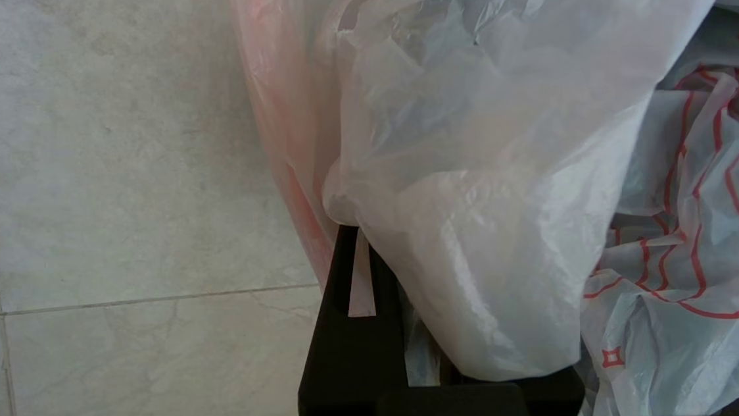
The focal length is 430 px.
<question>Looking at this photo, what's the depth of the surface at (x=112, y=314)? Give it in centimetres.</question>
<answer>Approximately 34.1 centimeters.</answer>
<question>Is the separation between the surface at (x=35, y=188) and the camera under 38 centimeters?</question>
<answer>Yes.</answer>
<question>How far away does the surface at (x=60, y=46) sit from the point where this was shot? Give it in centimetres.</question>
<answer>Approximately 27.9 centimeters.</answer>
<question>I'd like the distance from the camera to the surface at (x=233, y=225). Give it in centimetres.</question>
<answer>Approximately 35.9 centimeters.</answer>
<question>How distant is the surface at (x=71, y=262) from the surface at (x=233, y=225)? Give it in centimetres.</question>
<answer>Approximately 11.9 centimeters.</answer>
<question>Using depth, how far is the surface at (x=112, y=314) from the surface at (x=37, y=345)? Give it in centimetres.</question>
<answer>Approximately 5.5 centimeters.</answer>
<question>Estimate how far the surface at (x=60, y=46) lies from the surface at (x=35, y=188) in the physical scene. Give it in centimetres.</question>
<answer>Approximately 9.9 centimeters.</answer>
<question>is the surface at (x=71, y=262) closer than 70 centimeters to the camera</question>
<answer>Yes.</answer>
